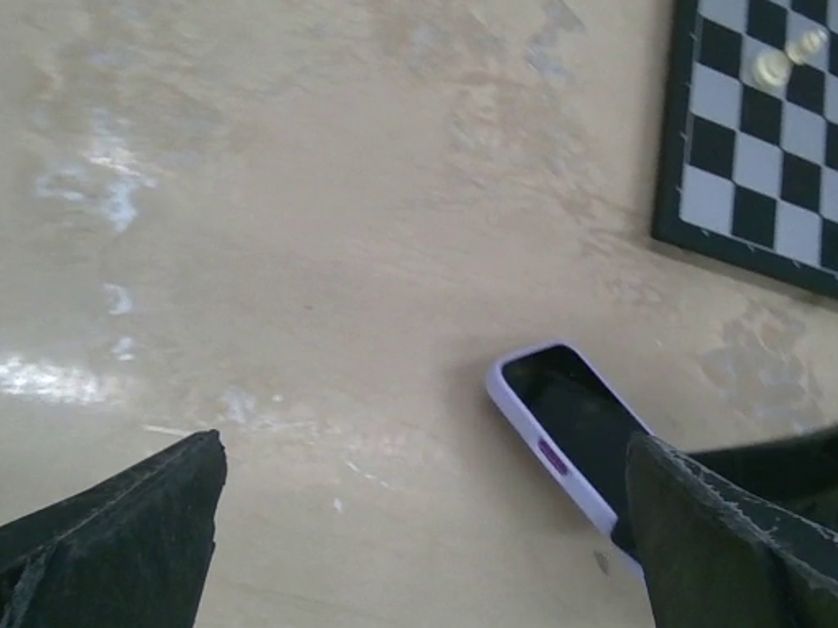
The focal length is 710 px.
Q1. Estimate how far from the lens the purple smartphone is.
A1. 32.9 centimeters.

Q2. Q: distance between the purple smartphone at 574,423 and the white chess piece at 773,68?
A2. Just about 28.1 centimeters.

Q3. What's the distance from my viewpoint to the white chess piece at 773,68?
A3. It's about 44.6 centimeters away.

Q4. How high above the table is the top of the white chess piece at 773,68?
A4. Its top is 3.2 centimeters up.

